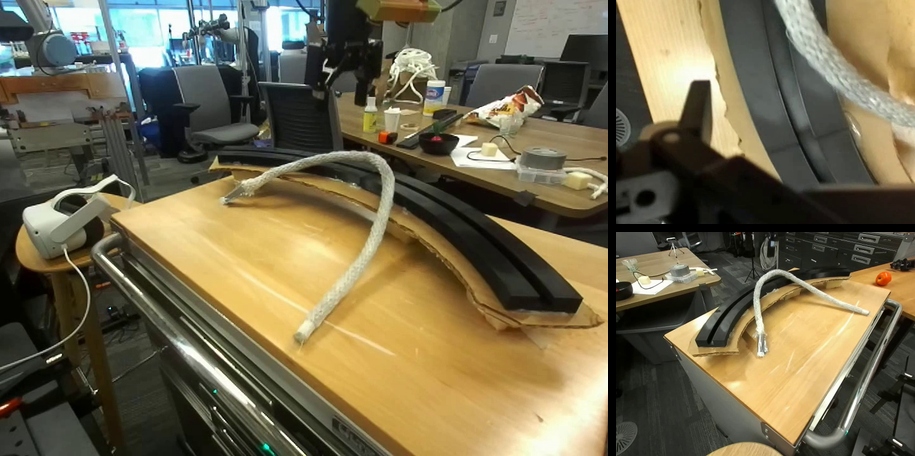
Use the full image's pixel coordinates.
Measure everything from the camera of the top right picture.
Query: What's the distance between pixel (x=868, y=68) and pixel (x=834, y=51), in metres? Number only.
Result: 0.043
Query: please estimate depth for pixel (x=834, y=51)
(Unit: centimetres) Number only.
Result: 25.4
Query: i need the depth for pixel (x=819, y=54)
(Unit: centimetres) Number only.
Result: 24.8
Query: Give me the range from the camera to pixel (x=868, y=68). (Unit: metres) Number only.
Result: 0.285
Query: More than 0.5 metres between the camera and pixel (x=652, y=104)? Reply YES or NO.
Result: NO
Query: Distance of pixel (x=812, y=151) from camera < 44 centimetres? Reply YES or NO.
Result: YES
